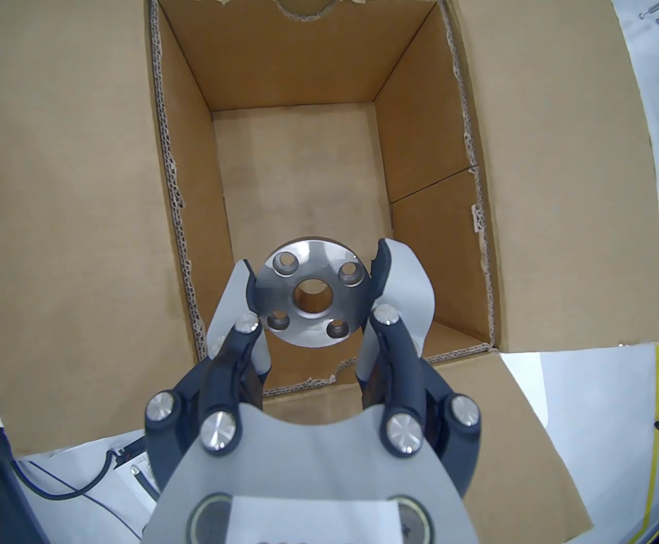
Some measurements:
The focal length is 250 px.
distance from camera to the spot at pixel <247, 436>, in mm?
The depth is 58 mm.
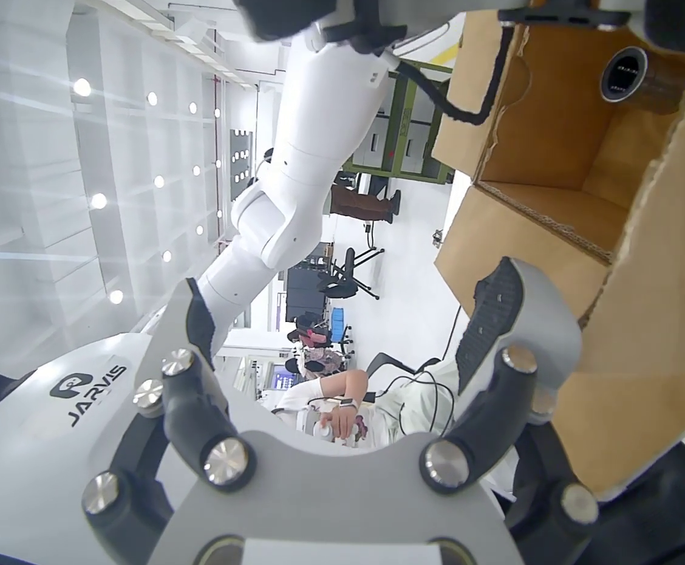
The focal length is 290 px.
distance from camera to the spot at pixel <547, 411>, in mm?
The depth is 72 mm.
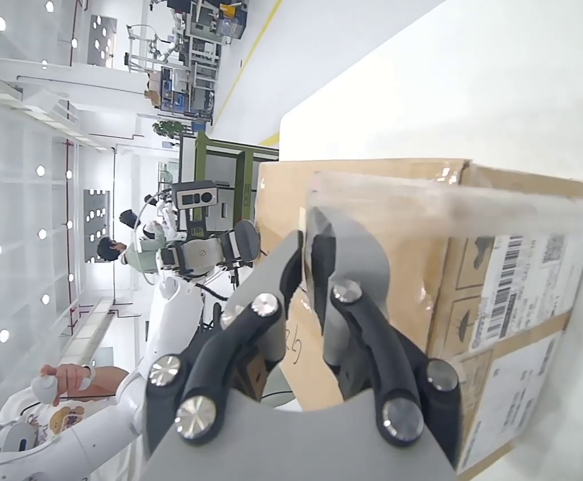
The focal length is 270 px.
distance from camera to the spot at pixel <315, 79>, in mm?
The depth is 1913 mm.
